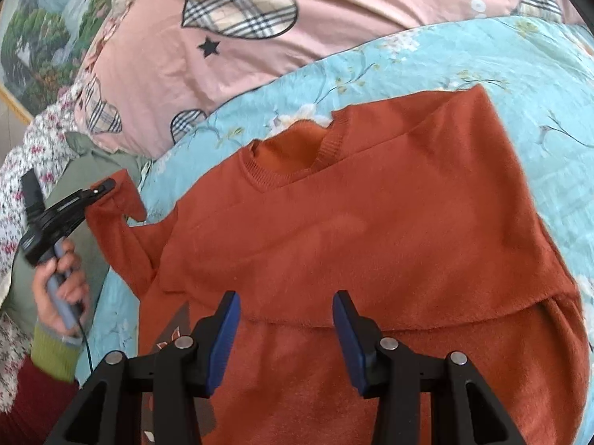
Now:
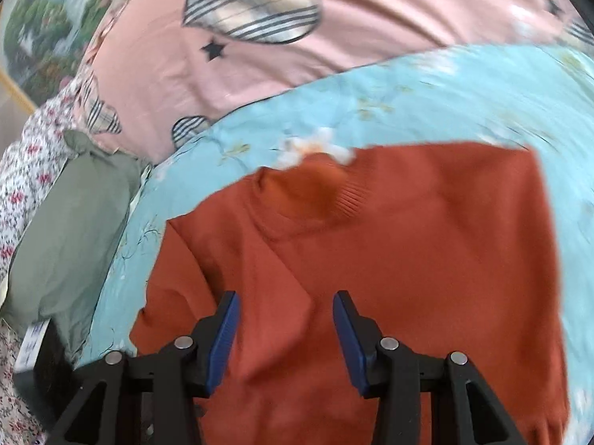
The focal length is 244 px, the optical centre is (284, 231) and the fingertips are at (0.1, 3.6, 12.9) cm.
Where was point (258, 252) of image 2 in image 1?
[251, 205]
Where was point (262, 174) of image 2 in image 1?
[255, 144]
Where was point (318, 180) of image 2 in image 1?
[302, 139]
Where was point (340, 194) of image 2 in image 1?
[322, 145]
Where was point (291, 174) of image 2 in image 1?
[279, 138]
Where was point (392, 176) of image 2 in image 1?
[364, 124]
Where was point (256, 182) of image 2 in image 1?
[250, 150]
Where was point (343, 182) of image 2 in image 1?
[324, 136]
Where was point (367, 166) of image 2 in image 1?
[343, 121]
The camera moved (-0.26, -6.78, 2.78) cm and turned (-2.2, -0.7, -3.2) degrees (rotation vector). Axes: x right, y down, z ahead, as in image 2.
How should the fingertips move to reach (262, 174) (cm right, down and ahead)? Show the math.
Match in image 1: (255, 144)
Lens distortion: too large to triangulate
Depth ≈ 29.5 cm
Right of the camera ≈ -2.7 cm
Down from the camera ≈ -7.1 cm
Offset = (right, down, depth) - fingertips = (-2.7, -7.1, 29.5) - (0.1, 3.6, 12.9) = (-2.8, -10.7, 16.6) cm
Between the fingers? no
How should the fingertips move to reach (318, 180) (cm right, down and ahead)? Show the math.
Match in image 1: (302, 139)
Lens distortion: too large to triangulate
Depth ≈ 23.8 cm
Right of the camera ≈ 3.4 cm
Down from the camera ≈ -5.1 cm
Offset = (right, down, depth) - fingertips = (3.4, -5.1, 23.8) - (0.1, 3.6, 12.9) = (3.3, -8.7, 10.9) cm
Between the fingers? no
